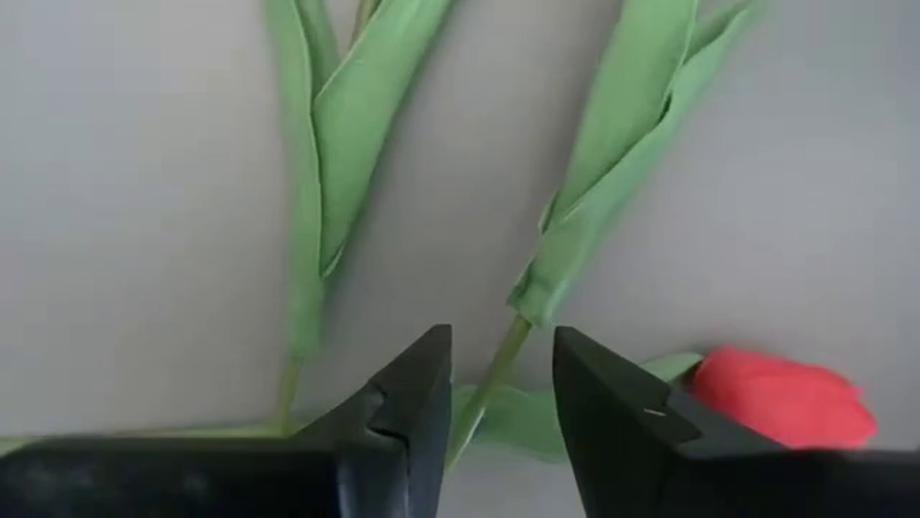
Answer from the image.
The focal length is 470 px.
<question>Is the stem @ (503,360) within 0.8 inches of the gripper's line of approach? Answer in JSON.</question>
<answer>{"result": true}</answer>
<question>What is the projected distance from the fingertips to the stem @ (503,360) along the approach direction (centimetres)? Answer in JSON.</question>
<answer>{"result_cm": 0.6}</answer>
